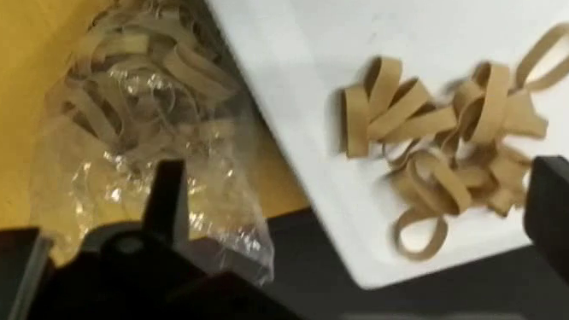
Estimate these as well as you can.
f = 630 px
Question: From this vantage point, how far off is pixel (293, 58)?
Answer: about 37.4 cm

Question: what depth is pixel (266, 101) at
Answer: about 38.8 cm

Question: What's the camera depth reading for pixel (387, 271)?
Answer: about 50.2 cm

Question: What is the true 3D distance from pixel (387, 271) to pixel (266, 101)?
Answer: about 19.0 cm

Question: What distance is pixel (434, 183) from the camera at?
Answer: about 43.4 cm

